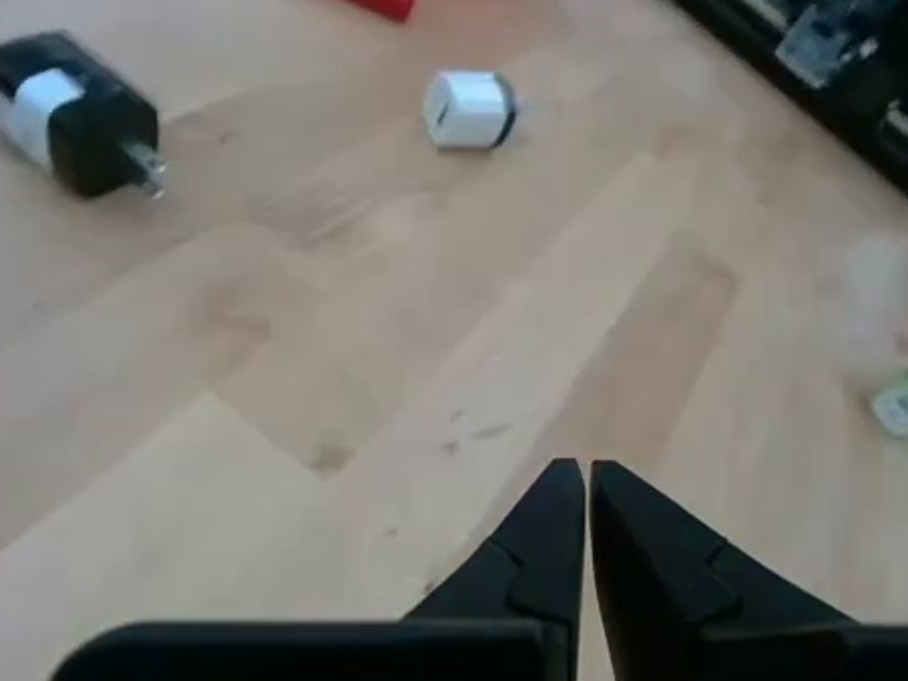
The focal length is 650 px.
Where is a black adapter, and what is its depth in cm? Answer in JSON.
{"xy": [65, 109], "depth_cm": 19.2}
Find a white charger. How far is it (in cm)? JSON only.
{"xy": [471, 107], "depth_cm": 29.6}
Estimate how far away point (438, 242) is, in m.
0.278
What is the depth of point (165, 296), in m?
0.210
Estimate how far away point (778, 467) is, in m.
0.299
